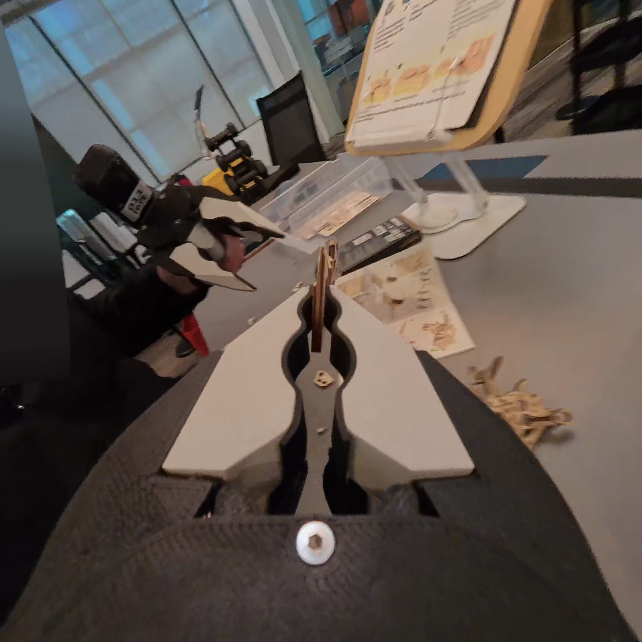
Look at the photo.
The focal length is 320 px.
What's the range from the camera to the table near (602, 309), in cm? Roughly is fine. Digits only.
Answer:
33
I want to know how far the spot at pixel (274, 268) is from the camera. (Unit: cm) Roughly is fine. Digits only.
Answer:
80
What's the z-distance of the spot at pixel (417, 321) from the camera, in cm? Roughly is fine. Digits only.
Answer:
43
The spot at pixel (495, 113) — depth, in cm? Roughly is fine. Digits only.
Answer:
35
